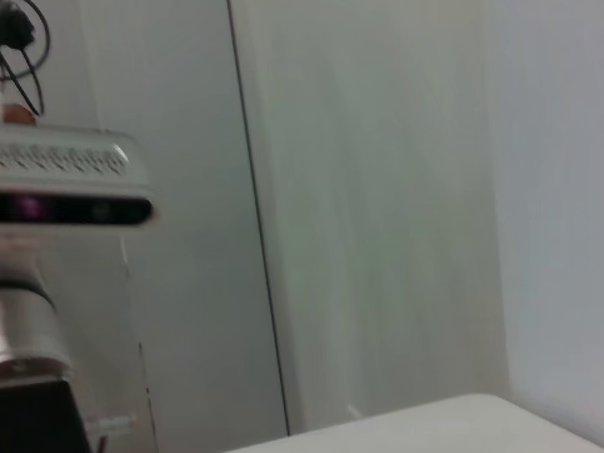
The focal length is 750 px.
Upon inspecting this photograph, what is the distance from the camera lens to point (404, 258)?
1.150 meters

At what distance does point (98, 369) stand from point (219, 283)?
34.8 centimetres

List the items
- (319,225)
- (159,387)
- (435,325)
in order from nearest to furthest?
(435,325) → (319,225) → (159,387)

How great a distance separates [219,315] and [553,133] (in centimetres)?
120.1

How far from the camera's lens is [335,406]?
1.529 metres

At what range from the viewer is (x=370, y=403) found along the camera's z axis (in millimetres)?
1366

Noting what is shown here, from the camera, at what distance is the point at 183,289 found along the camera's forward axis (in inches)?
69.68

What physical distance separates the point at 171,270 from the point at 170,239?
7.4cm

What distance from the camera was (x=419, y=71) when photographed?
1.023m

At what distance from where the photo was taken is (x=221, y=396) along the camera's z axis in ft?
5.987

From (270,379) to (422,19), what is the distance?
1091 millimetres

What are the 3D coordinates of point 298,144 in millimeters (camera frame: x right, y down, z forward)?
(-7, -158, 1463)

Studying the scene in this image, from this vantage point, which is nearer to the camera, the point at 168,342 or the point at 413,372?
the point at 413,372

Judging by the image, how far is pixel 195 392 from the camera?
71.21 inches

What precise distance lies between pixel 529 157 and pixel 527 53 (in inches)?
3.95

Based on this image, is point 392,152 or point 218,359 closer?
point 392,152

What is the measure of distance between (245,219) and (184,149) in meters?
0.213

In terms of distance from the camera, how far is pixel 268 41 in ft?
4.970

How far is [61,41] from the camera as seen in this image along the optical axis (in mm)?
1625

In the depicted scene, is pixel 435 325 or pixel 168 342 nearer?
pixel 435 325

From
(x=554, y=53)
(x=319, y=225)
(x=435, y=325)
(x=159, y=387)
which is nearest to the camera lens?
(x=554, y=53)

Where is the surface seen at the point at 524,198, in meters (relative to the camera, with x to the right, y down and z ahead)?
(0.228, -0.029, 0.773)

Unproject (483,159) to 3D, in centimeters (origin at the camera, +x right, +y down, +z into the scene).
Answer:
(22.1, -8.1, 92.1)
